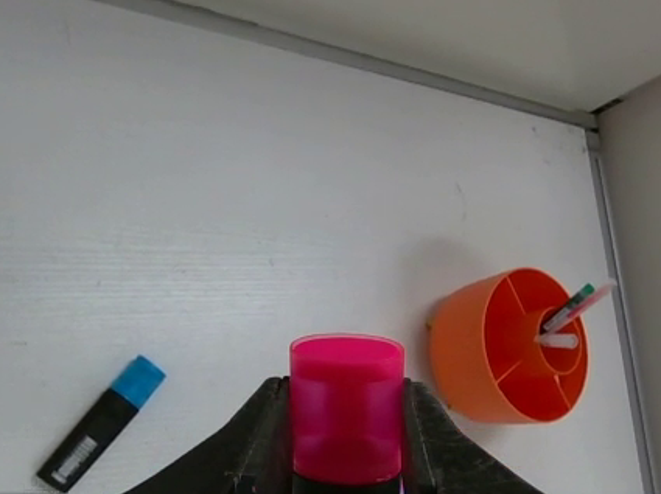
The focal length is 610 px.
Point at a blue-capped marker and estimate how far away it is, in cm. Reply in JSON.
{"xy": [101, 423], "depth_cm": 41.8}
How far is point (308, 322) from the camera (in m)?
0.54
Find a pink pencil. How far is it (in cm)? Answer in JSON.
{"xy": [598, 297], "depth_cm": 54.0}
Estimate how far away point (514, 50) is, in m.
0.68
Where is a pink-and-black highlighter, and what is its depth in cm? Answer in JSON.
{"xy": [344, 490], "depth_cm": 14.0}
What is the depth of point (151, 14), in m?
0.51
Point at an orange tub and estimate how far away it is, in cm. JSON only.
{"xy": [510, 345], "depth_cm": 55.9}
